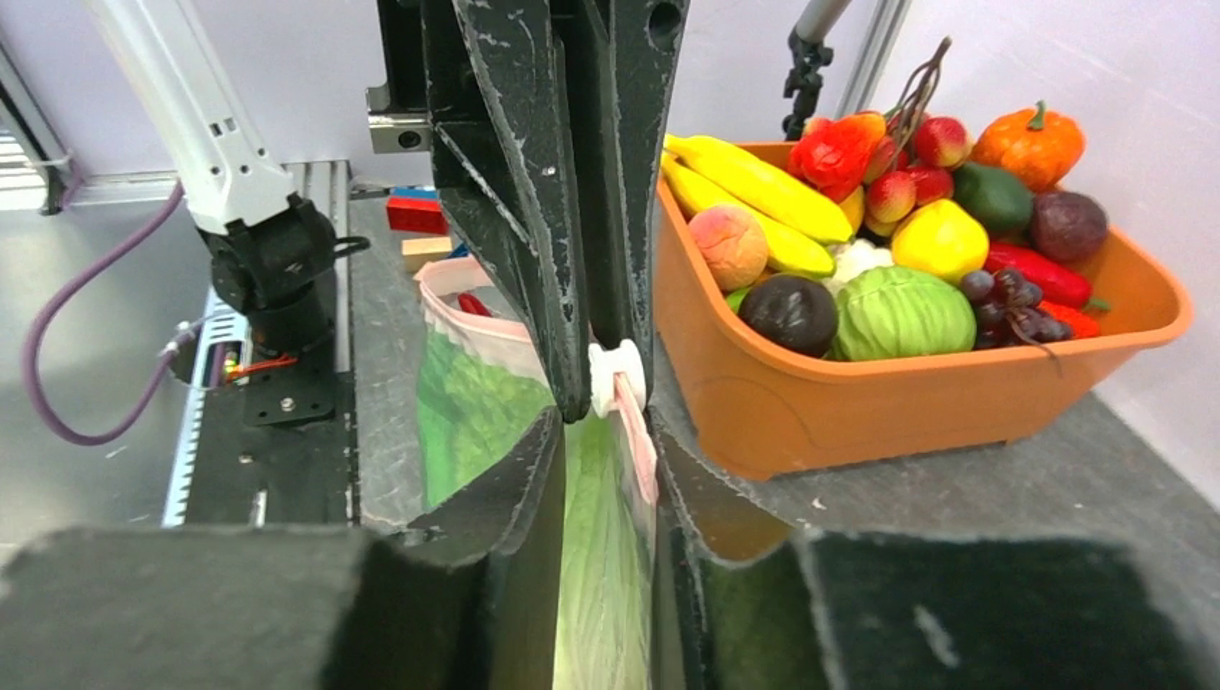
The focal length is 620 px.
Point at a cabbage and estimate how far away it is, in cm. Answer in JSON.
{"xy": [904, 312], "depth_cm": 39.6}
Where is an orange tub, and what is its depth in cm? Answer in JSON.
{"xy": [794, 413], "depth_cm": 42.7}
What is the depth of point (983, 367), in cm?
40.1
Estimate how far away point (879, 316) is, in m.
0.399
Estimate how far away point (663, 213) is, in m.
0.494
